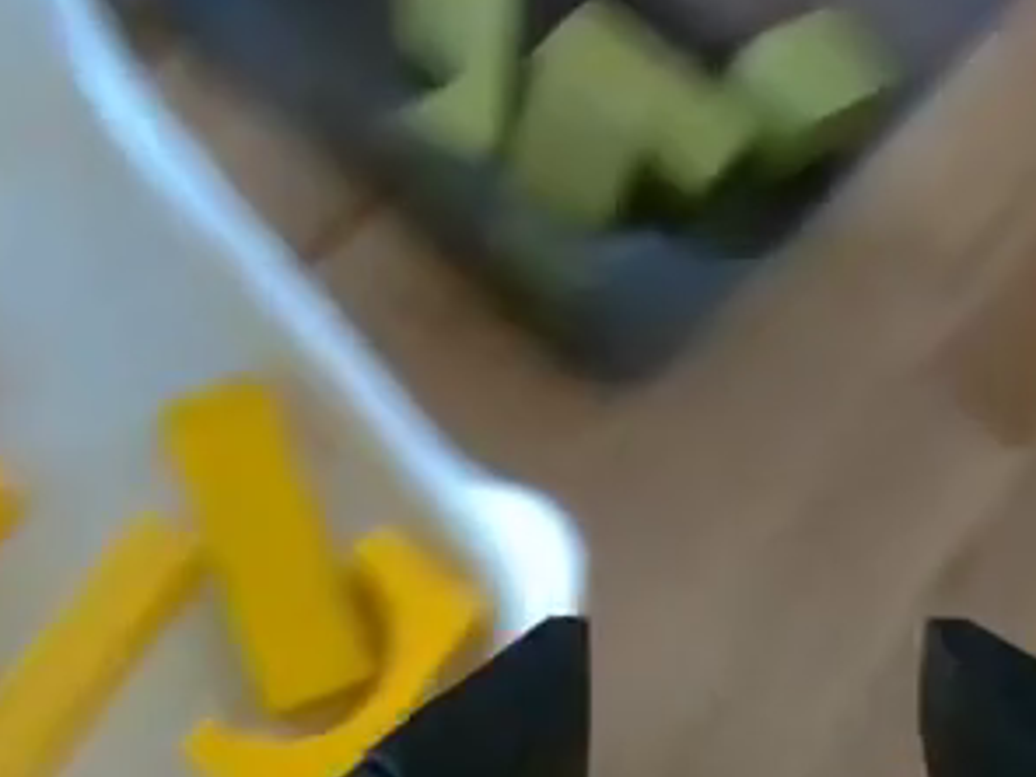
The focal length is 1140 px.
1. Confirm or deny: the long yellow block at column 292, row 610 is wider than 1.2 cm.
a) No
b) Yes
b)
2. Give me the longest visible dimension of the long yellow block at column 292, row 610.
a) 4.5 cm
b) 7.5 cm
b)
